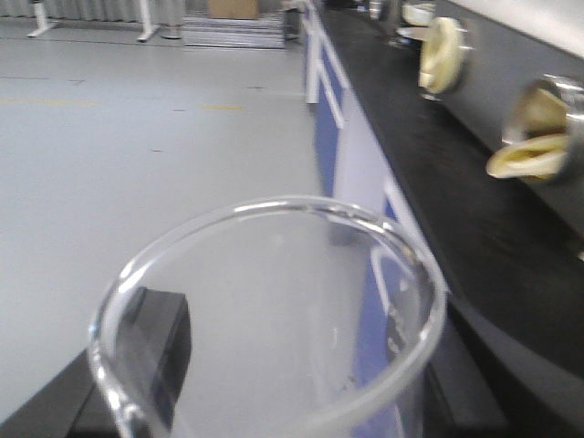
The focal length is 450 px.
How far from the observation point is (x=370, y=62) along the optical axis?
1.387 metres

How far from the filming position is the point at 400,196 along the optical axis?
836 millimetres

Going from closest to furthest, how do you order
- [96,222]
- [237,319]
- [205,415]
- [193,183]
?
[205,415] < [237,319] < [96,222] < [193,183]

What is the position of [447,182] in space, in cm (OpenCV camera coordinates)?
(26.5, -3.6, 76.3)

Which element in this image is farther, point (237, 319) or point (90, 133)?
point (90, 133)

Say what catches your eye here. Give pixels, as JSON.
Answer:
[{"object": "beaker", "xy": [273, 352]}]

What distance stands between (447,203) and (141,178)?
5.859ft

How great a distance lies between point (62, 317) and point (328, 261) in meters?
1.552

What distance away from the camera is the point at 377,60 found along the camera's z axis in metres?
1.405

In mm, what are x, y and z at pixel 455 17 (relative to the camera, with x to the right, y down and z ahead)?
(335, -378, 922)

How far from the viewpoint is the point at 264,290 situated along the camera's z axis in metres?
0.136

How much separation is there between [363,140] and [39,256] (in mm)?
1266

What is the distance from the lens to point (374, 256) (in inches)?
4.82

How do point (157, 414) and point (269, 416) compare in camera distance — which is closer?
point (157, 414)

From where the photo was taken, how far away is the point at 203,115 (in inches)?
114.54

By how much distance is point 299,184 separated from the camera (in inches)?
87.86

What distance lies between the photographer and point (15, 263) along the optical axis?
5.421 ft

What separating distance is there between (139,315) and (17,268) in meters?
1.805
